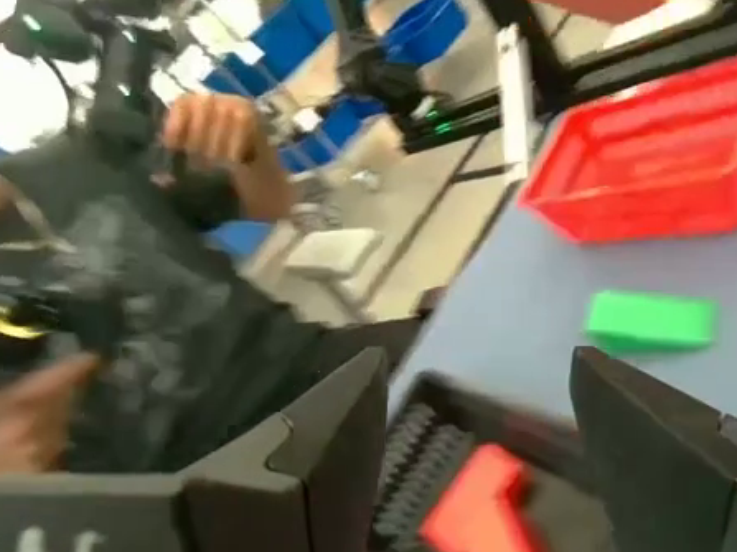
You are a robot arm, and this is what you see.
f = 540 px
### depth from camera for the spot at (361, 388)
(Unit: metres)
0.083

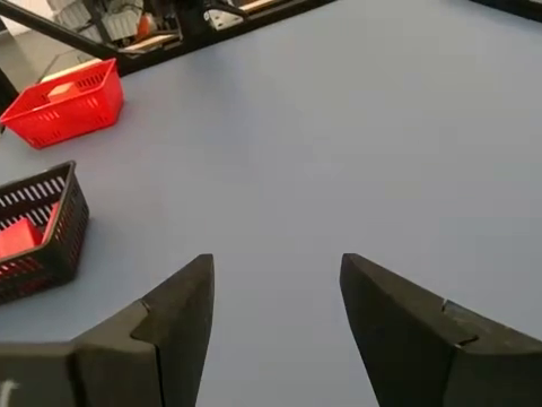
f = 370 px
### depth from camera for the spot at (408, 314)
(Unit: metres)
0.072

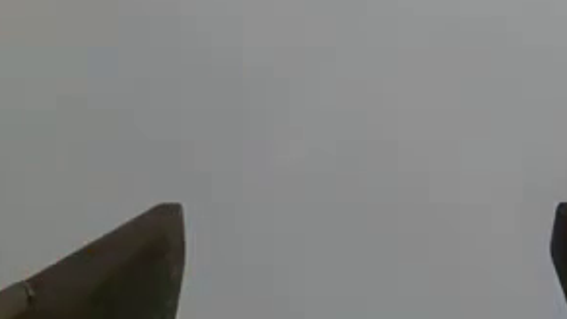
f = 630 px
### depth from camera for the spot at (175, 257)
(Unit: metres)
0.100

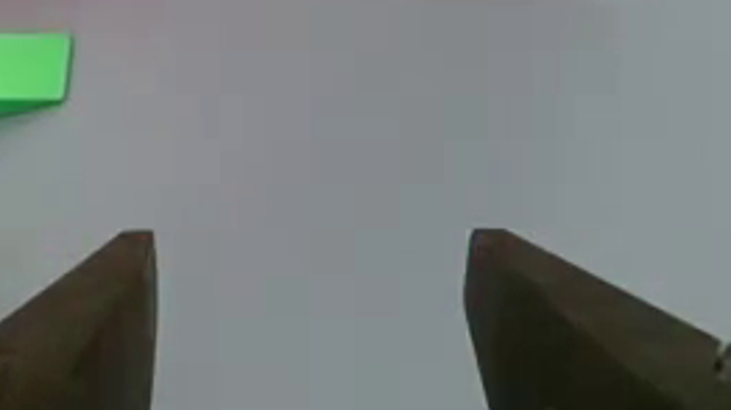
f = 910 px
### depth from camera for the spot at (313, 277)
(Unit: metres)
0.240

